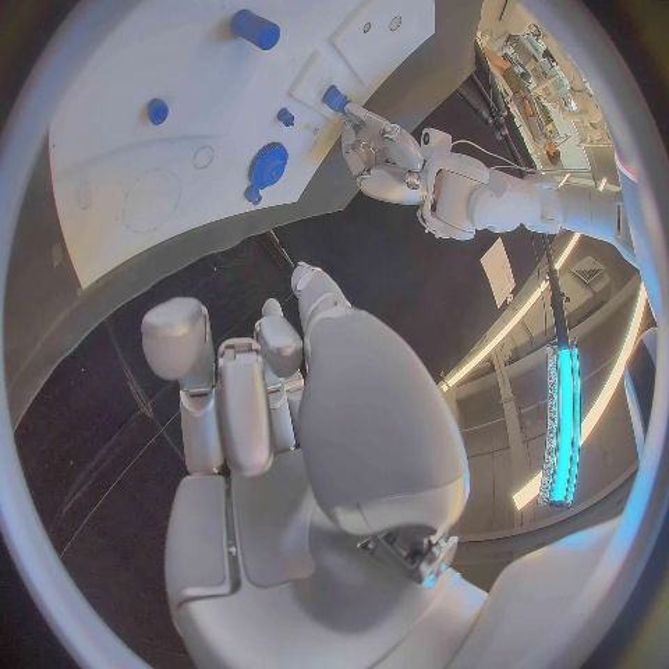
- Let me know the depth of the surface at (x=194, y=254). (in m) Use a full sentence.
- The distance from the camera to the surface at (x=194, y=254) is 0.24 meters.
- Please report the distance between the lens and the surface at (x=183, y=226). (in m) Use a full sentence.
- From the viewpoint of this photo, the surface at (x=183, y=226) is 0.18 meters away.
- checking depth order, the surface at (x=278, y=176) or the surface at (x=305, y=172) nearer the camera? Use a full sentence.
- Of the surface at (x=305, y=172) and the surface at (x=278, y=176), the one nearer the lens is the surface at (x=278, y=176).
